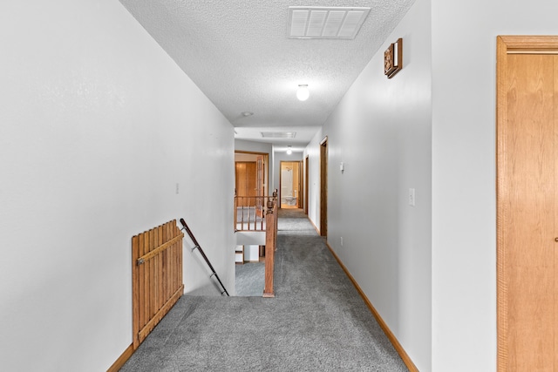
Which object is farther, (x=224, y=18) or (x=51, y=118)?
(x=224, y=18)

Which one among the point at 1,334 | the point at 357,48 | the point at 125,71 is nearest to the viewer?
the point at 1,334

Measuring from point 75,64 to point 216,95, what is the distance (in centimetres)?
262

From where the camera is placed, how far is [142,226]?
2137 mm

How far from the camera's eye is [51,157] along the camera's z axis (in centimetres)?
130

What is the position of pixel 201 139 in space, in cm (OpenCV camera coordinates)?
(-104, -62, 377)

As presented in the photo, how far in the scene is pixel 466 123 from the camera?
162cm

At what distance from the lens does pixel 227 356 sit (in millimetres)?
1978

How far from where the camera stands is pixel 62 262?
53.9 inches

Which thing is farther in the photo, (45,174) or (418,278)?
(418,278)

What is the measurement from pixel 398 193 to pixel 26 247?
2175 millimetres

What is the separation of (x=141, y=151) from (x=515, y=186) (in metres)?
2.49

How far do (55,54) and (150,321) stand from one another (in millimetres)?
1918

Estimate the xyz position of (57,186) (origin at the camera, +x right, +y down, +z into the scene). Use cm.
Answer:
(-106, 0, 134)

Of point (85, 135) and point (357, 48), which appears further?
point (357, 48)

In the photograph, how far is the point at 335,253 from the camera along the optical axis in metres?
4.59

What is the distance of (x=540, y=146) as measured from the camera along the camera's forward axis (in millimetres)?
1643

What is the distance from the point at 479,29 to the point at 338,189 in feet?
9.71

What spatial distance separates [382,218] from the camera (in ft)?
7.93

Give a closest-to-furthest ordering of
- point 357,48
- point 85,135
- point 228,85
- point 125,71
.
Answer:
1. point 85,135
2. point 125,71
3. point 357,48
4. point 228,85

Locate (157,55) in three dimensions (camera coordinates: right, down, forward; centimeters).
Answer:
(-104, -112, 239)

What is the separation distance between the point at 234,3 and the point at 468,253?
83.4 inches

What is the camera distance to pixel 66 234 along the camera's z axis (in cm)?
140
